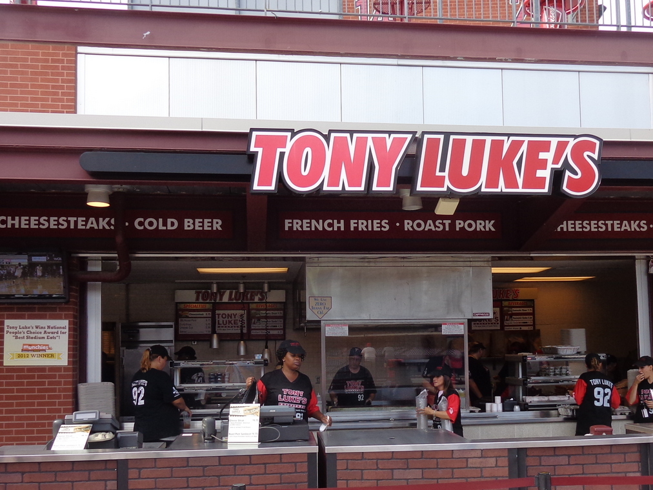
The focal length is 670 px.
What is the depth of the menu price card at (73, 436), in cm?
495.3
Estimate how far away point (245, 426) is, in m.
5.10
